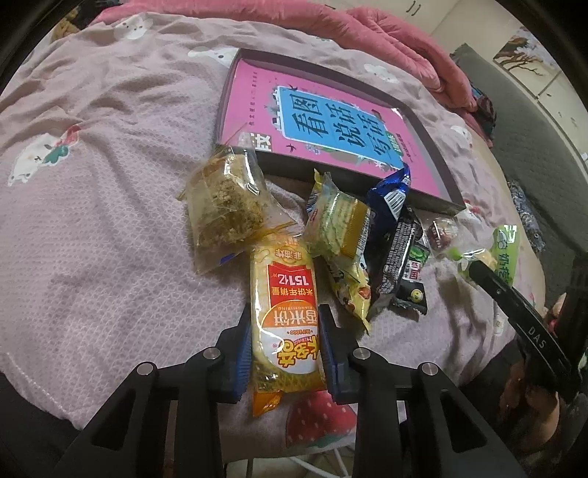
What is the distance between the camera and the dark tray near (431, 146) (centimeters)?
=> 27.9 centimeters
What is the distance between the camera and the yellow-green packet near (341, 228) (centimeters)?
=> 12.2 centimeters
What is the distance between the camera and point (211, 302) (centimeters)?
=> 12.4 centimeters
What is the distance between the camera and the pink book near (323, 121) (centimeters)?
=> 23.0 centimeters
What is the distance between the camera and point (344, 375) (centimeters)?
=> 7.0 centimeters
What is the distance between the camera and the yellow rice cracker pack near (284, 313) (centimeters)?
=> 10.4 centimeters
